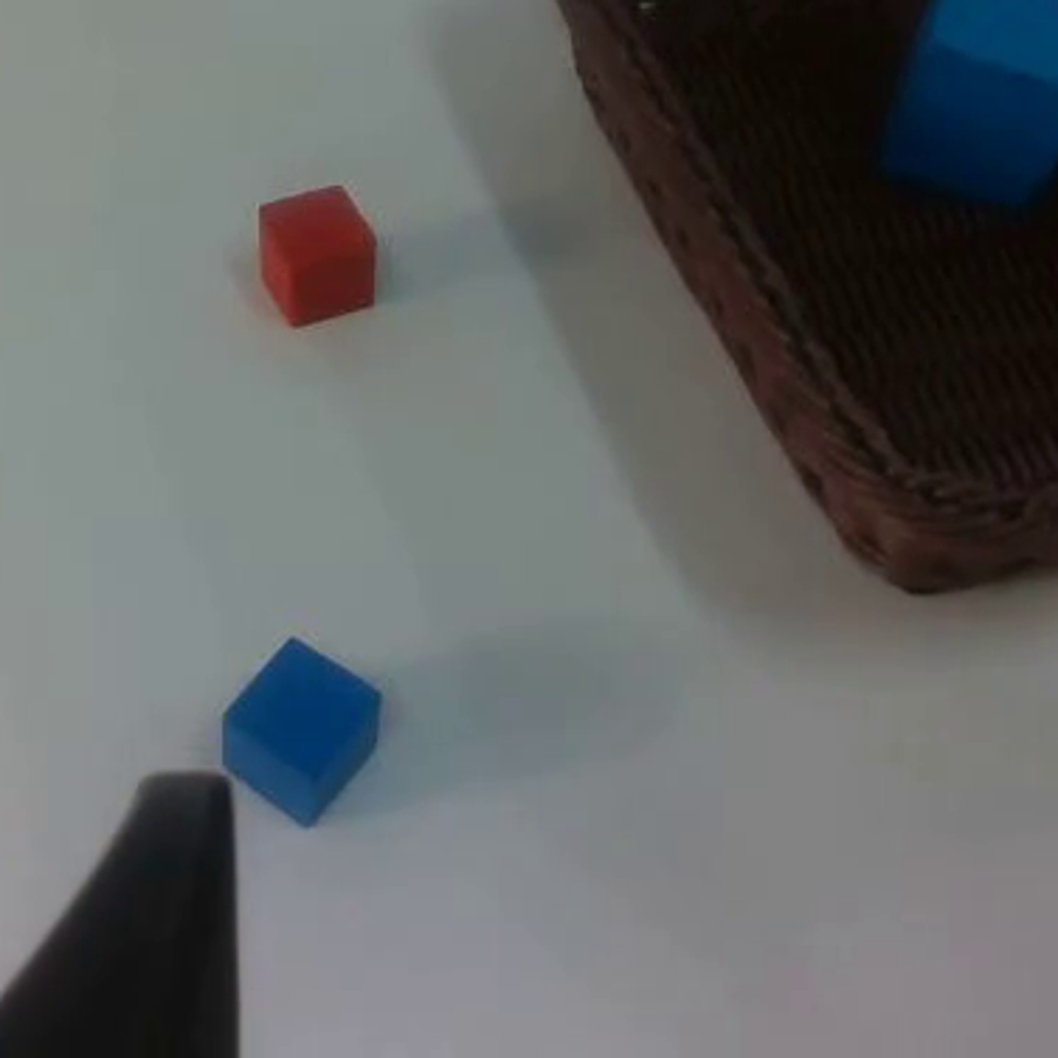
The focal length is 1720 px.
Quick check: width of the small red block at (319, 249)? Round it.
Approx. 4 cm.

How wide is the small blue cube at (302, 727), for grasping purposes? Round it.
Approx. 3 cm.

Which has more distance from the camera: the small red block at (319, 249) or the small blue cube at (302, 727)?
The small red block.

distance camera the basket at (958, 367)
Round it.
Approx. 52 cm.

